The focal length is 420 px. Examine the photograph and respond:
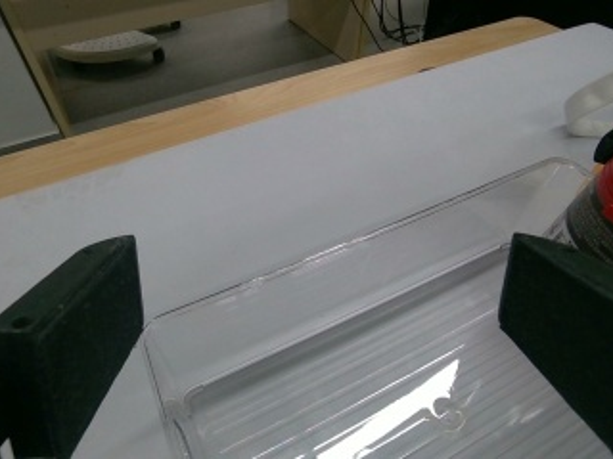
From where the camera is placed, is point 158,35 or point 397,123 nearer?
point 397,123

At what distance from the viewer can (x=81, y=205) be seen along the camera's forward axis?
0.326 m

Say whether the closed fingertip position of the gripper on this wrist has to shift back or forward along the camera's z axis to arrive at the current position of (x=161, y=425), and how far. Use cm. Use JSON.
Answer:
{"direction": "forward", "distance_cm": 10.3}

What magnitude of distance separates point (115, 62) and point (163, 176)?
1.684 metres

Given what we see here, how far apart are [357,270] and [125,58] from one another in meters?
1.715

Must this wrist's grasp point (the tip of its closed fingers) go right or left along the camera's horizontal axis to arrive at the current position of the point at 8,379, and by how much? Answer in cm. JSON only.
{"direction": "left", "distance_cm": 4.4}

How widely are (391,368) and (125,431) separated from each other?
15.1 cm

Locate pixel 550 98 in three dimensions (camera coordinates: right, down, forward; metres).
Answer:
(0.253, -0.137, 0.449)

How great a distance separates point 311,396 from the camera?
0.230 metres

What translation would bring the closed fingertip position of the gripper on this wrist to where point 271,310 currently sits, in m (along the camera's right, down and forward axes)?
(-0.025, 0.045, 0.153)

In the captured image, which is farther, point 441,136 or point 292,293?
point 441,136

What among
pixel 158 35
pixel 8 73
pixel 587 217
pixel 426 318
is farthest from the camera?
pixel 158 35

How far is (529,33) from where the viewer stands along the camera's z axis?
1.978ft

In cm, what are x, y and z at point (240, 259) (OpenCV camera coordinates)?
(-4.8, 2.1, 29.5)

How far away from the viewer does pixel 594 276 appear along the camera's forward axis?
0.076m

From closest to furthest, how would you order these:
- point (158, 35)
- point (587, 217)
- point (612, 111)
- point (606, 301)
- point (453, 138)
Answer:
point (606, 301), point (587, 217), point (453, 138), point (612, 111), point (158, 35)

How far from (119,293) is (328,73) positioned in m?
0.487

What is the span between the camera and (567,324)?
7.9cm

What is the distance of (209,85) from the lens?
1.612 metres

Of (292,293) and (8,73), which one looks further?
(8,73)

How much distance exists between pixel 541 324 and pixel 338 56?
73.69 inches

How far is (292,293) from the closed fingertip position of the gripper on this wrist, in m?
0.166

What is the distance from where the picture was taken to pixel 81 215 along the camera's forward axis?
0.318m

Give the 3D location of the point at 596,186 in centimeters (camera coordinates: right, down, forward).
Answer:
(12.9, -1.9, 19.4)

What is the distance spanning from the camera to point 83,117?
1.456 m

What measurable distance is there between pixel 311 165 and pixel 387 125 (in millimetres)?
98

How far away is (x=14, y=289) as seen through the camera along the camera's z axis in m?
0.270
